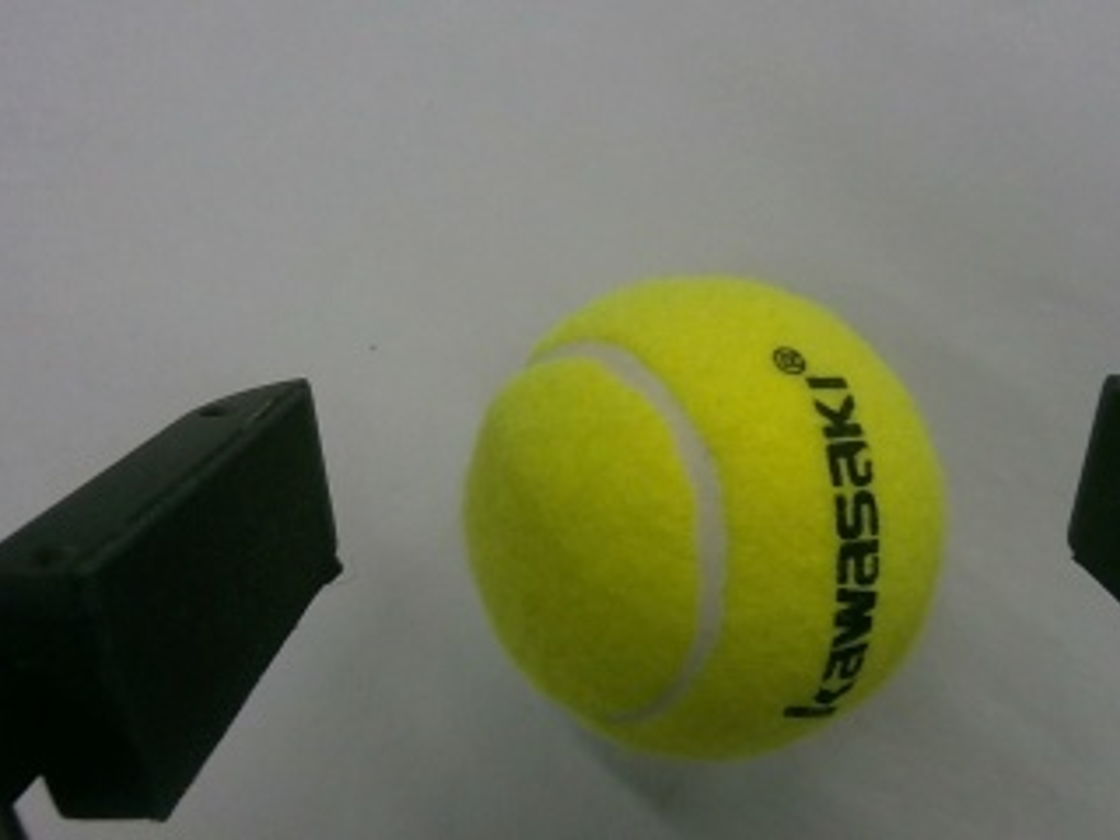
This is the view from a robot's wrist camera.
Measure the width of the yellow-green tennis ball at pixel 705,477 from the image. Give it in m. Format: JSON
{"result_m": 0.058}

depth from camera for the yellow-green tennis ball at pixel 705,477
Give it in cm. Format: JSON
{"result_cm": 8.1}

